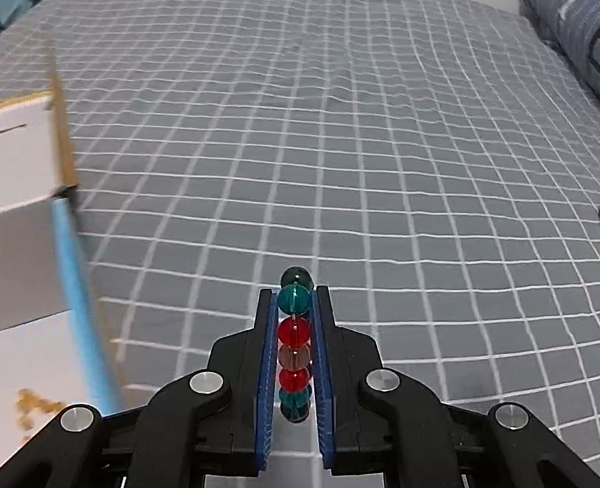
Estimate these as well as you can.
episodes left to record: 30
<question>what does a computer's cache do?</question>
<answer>It keeps frequently used data close by so it can be accessed faster.</answer>
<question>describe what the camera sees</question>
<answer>A black gripper with blue-lined fingers holds a row of shiny red, brown and green beads over a grey checked cloth, with an open box at the left.</answer>
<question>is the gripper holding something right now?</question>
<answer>Yes, some beads</answer>
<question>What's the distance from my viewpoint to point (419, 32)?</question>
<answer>Roughly 849 millimetres</answer>
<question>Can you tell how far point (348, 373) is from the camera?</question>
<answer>Roughly 83 millimetres</answer>
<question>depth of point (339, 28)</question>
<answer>Roughly 840 millimetres</answer>
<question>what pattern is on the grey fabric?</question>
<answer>White grid lines</answer>
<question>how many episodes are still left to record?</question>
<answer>30 episodes</answer>
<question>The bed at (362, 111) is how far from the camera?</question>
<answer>Roughly 610 millimetres</answer>
